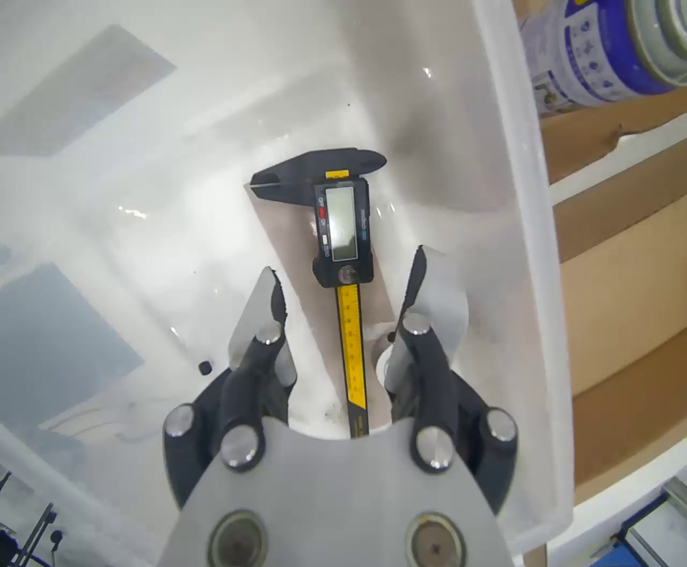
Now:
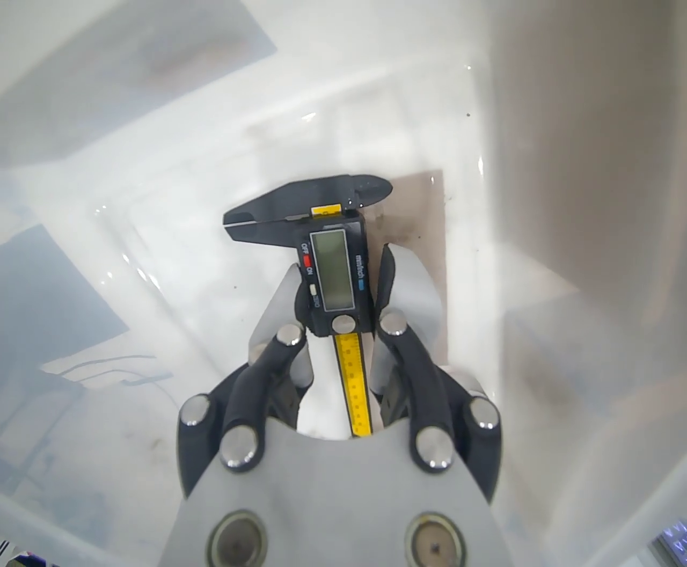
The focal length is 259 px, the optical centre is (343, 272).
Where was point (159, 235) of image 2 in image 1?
[138, 232]
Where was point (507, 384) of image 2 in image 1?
hidden
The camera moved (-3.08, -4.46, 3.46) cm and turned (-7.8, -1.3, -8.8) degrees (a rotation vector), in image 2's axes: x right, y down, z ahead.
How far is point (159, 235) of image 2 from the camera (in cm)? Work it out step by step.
In image 1: (138, 232)
Lens distortion: too large to triangulate
Estimated depth ≈ 10.6 cm
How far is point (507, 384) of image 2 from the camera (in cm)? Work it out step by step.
In image 1: hidden, so can't triangulate
Estimated depth ≈ 15.7 cm
